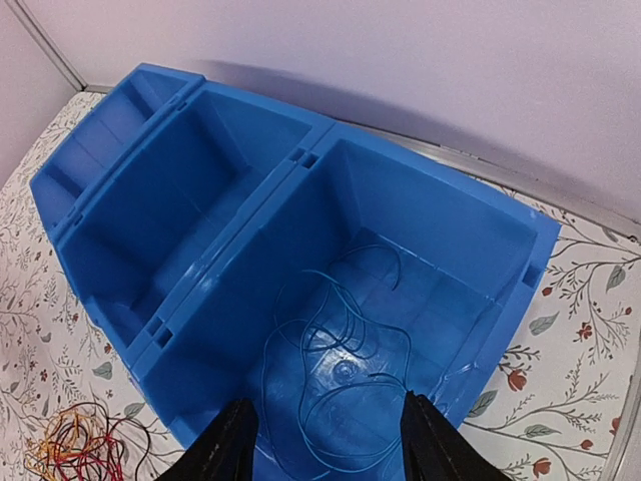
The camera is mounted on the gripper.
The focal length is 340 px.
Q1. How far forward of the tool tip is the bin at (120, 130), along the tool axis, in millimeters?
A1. approx. 323 millimeters

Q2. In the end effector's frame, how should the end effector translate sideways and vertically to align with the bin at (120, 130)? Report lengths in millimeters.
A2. left: 251 millimeters and up: 55 millimeters

